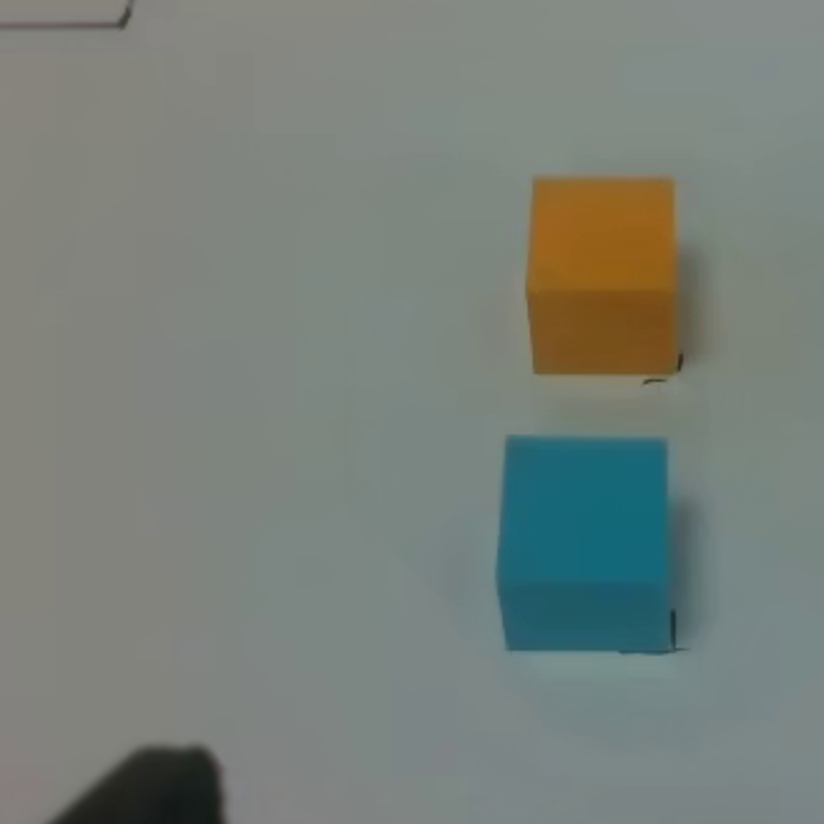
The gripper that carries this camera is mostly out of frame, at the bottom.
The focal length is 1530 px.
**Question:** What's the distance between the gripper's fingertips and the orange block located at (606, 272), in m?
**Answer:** 0.301 metres

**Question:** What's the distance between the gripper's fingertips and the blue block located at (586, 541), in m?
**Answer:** 0.248 metres

